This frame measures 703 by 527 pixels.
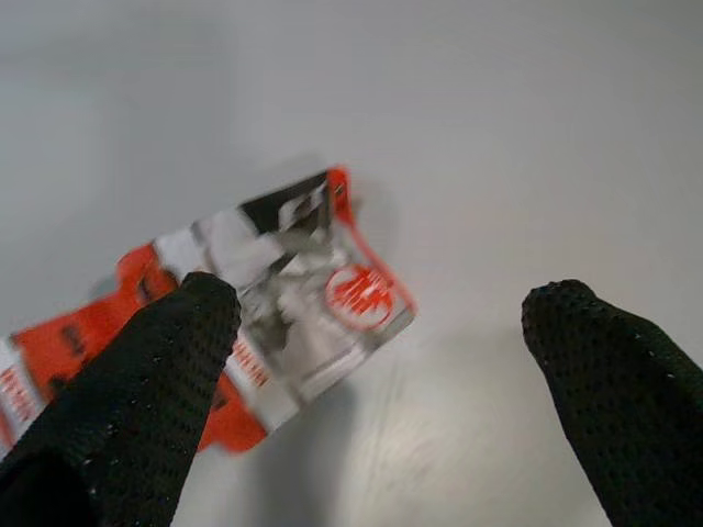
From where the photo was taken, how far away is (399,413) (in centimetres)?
13.9

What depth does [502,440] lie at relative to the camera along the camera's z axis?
143 millimetres

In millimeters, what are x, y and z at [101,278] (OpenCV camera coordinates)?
(-73, 7, 129)

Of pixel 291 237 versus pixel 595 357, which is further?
pixel 291 237

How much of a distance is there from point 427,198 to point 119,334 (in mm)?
138

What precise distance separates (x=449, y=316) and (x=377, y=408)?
4.4cm

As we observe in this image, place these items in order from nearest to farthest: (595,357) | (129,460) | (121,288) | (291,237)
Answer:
(129,460), (595,357), (121,288), (291,237)

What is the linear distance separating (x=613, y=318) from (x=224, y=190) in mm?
126

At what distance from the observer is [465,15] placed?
25.7cm

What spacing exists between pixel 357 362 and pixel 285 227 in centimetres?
5.1

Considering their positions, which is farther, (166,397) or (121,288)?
(121,288)

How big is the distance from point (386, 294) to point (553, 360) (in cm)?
7.6

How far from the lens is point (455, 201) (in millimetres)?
188

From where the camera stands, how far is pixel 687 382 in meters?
0.061

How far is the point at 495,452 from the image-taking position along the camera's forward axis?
0.463 ft

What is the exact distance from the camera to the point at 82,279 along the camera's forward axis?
127mm

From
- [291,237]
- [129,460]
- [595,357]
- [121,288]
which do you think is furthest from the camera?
[291,237]

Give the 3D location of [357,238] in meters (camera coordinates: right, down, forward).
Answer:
(0.002, -0.006, 0.165)

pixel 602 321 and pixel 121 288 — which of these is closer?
pixel 602 321

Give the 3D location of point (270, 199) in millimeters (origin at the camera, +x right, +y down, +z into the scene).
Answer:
(-27, -18, 146)

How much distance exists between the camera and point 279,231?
0.148 m

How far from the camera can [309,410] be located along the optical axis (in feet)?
0.433
